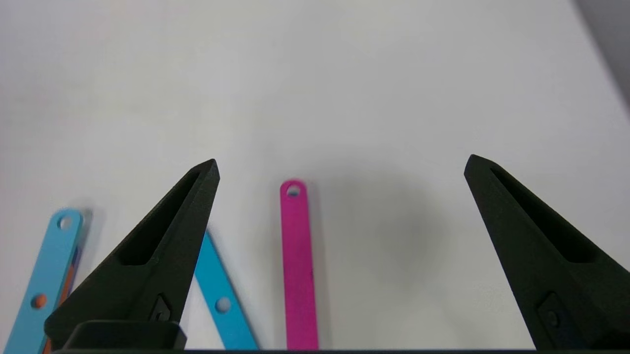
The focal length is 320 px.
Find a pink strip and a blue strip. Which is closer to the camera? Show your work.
Pink strip: pixel (294, 199), depth ~ 22.9 cm
Blue strip: pixel (233, 326), depth ~ 20.0 cm
Depths: 20.0 < 22.9
Closer to the camera: blue strip
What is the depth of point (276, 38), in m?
0.296
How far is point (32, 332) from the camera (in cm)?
19.1
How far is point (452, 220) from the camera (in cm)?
23.8
